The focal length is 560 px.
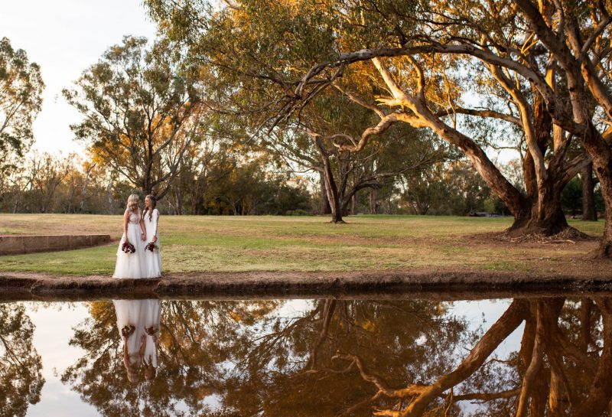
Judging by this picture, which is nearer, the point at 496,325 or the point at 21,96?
the point at 496,325

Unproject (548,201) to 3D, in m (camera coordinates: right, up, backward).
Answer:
(8.22, 0.23, -18.88)

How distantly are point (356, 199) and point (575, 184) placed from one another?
78.1 feet

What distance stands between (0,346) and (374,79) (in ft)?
51.6

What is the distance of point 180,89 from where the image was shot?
39531mm

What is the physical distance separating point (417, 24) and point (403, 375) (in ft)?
35.3

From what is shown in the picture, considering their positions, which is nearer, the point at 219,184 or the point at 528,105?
the point at 528,105

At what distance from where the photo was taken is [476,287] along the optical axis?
10.6m

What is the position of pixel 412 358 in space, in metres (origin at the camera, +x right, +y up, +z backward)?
(1.12, -1.57, -5.85)

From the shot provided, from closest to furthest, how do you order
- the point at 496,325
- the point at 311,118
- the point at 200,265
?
1. the point at 496,325
2. the point at 200,265
3. the point at 311,118

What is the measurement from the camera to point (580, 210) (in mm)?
46875

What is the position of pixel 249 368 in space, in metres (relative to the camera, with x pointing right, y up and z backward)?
(-0.57, -1.60, -5.59)

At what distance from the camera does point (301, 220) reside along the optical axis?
3391 cm

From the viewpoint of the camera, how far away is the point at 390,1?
11.8 meters

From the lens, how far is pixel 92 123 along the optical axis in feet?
128

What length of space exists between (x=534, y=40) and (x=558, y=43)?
6124 millimetres

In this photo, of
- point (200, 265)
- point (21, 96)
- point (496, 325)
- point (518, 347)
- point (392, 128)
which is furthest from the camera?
point (21, 96)

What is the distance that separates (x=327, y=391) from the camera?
4.81 metres

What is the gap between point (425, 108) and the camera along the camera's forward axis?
18.2 m

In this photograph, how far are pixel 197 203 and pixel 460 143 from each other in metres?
41.5

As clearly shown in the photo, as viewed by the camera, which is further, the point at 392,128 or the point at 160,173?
the point at 160,173

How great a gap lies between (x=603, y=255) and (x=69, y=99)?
35.4 metres

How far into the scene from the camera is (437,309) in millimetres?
8609
